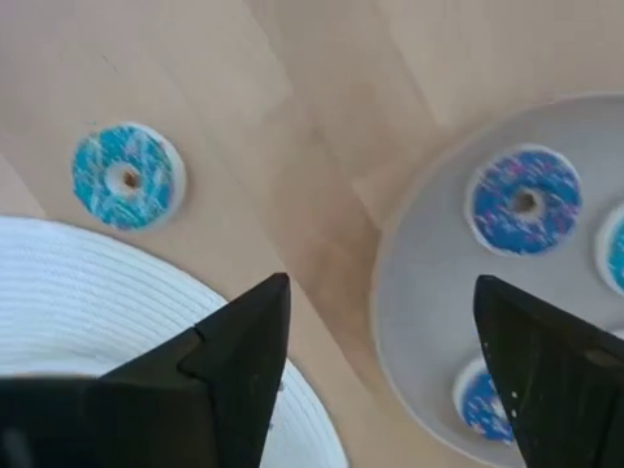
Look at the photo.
In this image, the depth of the spot at <117, 24> is roughly 19.1 centimeters.
From the viewpoint of this photo, the spot at <117, 164> is 19.3 centimeters away.
The distance from the camera to the spot at <12, 77> is 20.3 centimeters.
Checking the spot at <339, 282> against the spot at <589, 95>, the one with less depth is the spot at <589, 95>.
The spot at <590, 90> appears at a camera distance of 17.5 centimeters.
Seen from the camera, the spot at <154, 337> lies at a depth of 22.5 centimeters.
